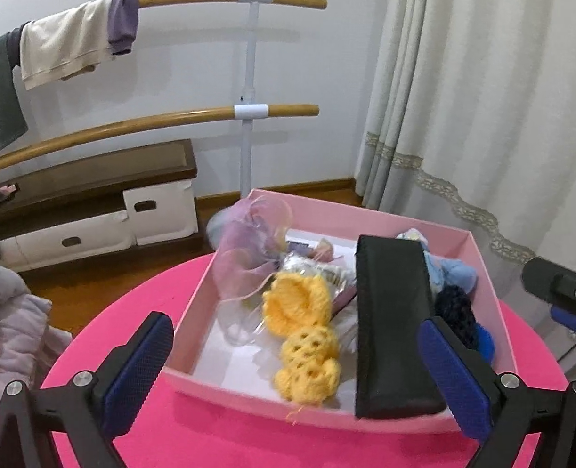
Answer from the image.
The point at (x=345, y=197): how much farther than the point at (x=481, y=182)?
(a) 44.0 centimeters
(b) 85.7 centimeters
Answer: b
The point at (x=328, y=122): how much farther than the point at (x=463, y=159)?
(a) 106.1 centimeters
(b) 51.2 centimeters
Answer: b
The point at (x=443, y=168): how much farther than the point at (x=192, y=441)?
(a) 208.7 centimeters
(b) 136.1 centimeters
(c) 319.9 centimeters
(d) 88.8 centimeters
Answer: d
